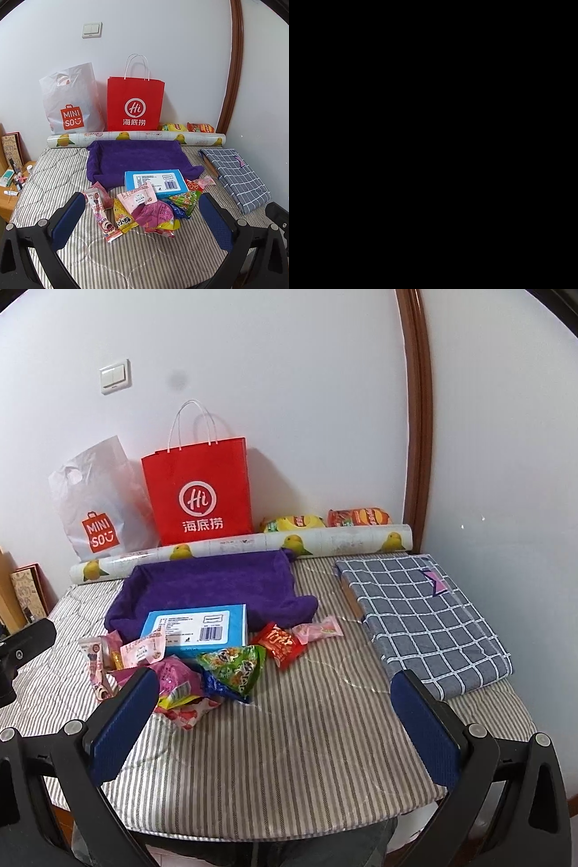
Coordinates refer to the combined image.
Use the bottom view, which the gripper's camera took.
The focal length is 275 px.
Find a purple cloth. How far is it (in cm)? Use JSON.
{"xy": [207, 586], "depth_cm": 55.5}
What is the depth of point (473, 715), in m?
0.274
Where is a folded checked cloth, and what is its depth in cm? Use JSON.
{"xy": [421, 612], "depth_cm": 41.9}
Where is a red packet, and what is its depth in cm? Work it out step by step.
Pixel: (279, 642)
Edge pixels: (262, 629), (295, 660)
Span in the image = sqrt((295 - 262)^2 + (660 - 629)^2) = 45 px
True span ≈ 7.0 cm
Distance from the camera = focal length * true span / span in the image = 275 * 7.0 / 45 = 42.8 cm
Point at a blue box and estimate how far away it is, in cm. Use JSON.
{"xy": [195, 629], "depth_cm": 36.8}
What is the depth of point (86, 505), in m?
0.509
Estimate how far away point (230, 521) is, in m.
0.611
